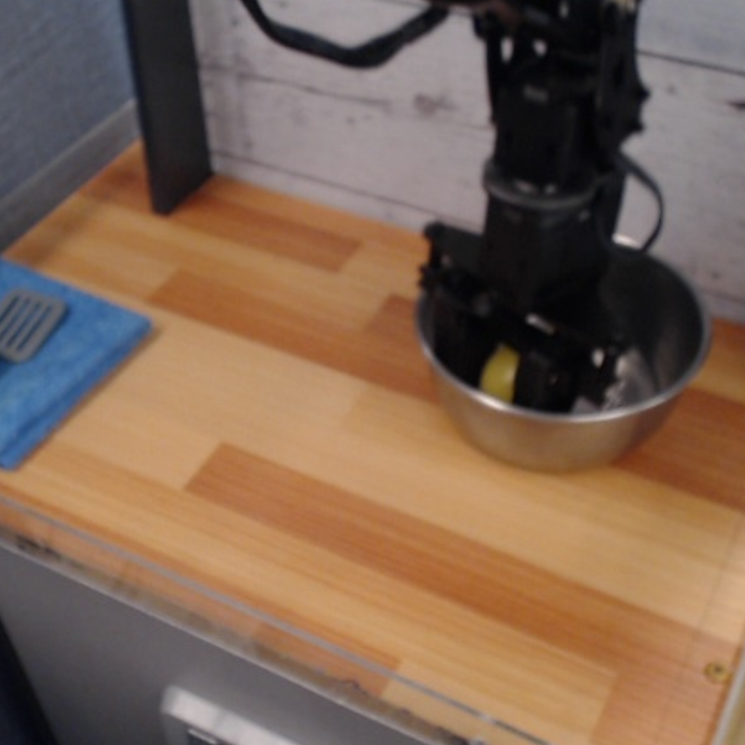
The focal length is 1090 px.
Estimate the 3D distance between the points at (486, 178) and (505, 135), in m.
0.02
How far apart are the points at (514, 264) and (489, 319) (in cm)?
3.9
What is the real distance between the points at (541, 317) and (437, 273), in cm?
6.4
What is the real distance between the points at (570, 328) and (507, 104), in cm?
8.3
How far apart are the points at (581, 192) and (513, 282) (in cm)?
4.3
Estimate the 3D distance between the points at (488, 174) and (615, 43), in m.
0.07
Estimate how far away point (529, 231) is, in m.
0.39
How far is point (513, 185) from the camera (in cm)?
38.0
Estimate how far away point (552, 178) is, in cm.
37.1
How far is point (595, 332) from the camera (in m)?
0.39
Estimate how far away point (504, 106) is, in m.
0.37
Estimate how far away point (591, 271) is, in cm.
42.0
